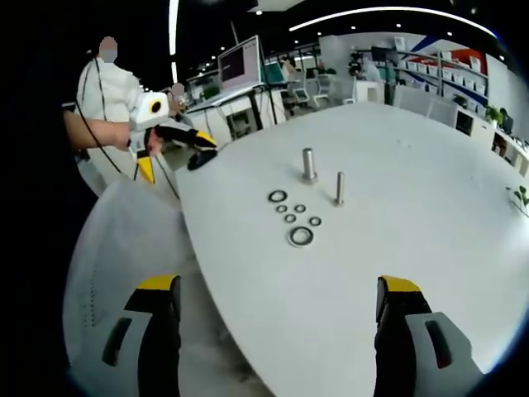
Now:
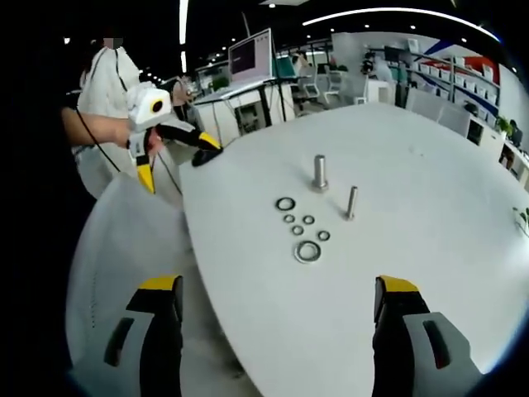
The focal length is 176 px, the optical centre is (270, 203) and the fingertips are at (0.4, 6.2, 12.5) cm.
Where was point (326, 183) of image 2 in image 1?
[316, 174]
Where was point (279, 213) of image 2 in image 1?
[272, 204]
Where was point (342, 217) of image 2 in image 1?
[332, 204]
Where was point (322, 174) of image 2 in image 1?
[311, 166]
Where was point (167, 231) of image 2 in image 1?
[166, 231]
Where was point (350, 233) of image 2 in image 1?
[340, 219]
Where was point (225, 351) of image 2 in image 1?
[232, 354]
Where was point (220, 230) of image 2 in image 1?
[217, 225]
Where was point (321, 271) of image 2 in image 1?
[314, 256]
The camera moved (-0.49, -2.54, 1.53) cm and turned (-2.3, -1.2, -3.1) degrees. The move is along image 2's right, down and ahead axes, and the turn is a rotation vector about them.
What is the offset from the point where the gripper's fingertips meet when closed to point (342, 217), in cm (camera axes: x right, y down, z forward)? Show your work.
Match in image 1: (332, 204)
Lens distortion: too large to triangulate
Estimated depth ~ 25.7 cm
Right of the camera ~ 11.2 cm
Down from the camera ~ 2.3 cm
From the fingertips = (right, down, depth) - fingertips = (11.2, 2.3, 25.7) - (0.4, 6.2, 12.5) = (10.8, -3.9, 13.2) cm
Between the fingers? no
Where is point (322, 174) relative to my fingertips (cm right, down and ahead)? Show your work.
Match in image 1: (311, 166)
Lens distortion: small
Corrected for the turn = (311, 166) rotated by (2.3, 1.2, 3.1) degrees = (317, 161)
Shift in y = 161 - 174 = -13 px
Pixels from centre = 161 - 203 = -42 px
Depth = (focal length * move down - pixels from centre * move ahead) / shift = (176 * (-2.54) - (-42) * 1.53) / (-13) = (-447.04 - (-64.26)) / (-13) = -382.78 / (-13) = 29.4 cm
Right of the camera ~ 9.1 cm
Down from the camera ~ -5.1 cm
From the fingertips = (right, down, depth) - fingertips = (9.1, -5.1, 29.4) - (0.4, 6.2, 12.5) = (8.7, -11.3, 16.9) cm
Between the fingers? no
